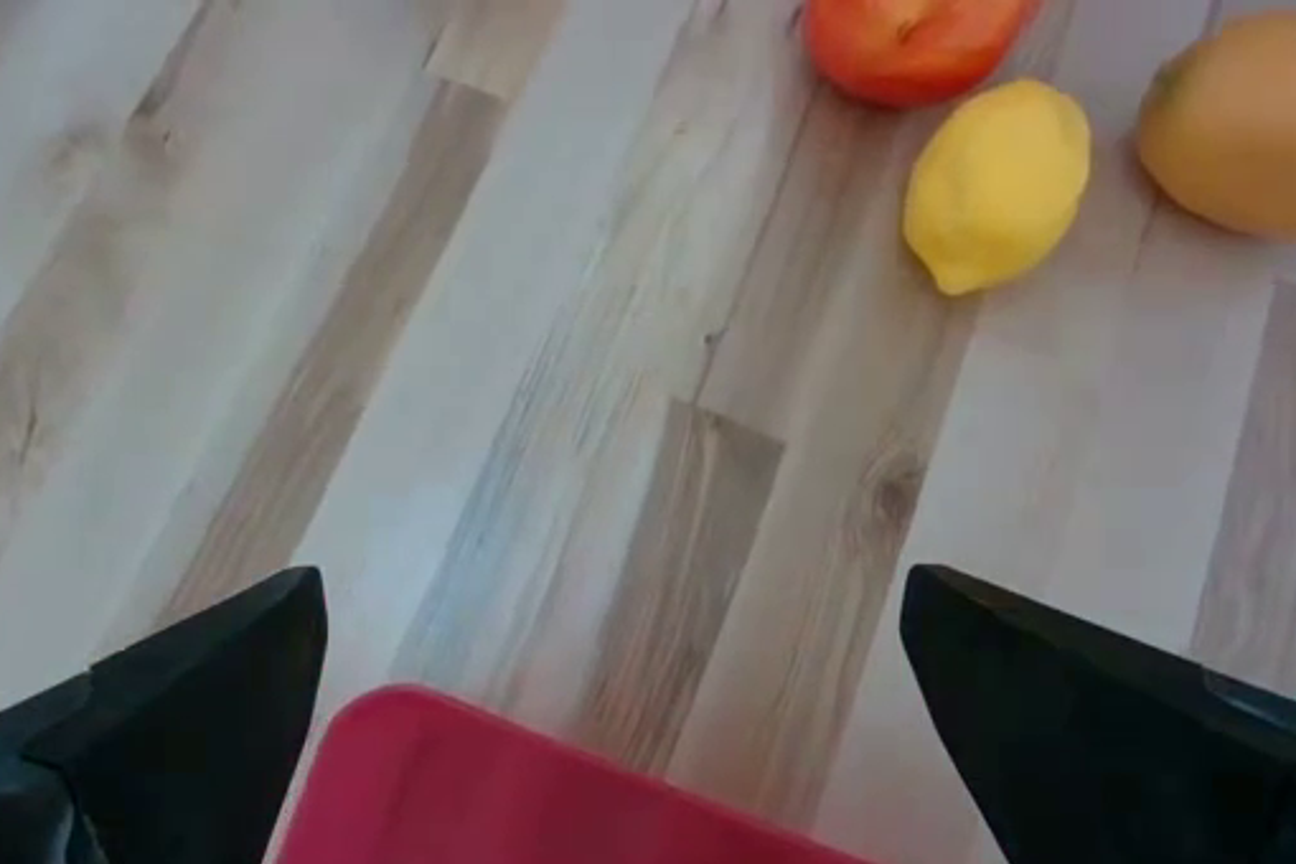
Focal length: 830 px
Width across the lemon at (1002, 166), please.

Approximately 6.3 cm.

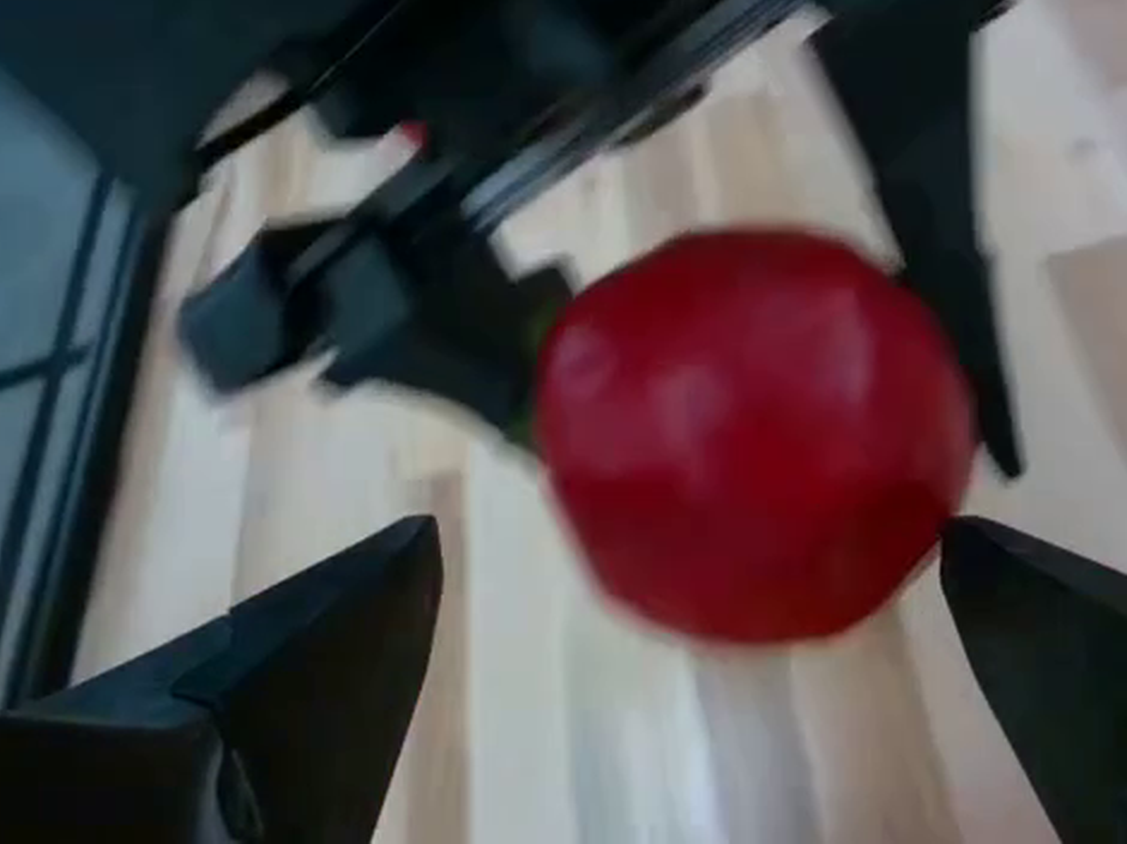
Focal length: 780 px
Width across the red fruit at (754, 404), please.

Approximately 6.4 cm.

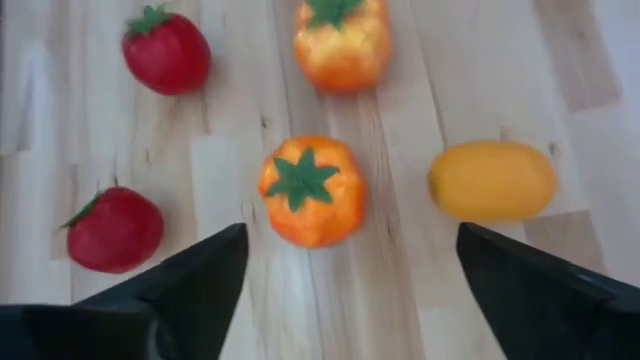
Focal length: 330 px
Width across the orange tomato at (312, 185), please.

Approximately 6.6 cm.

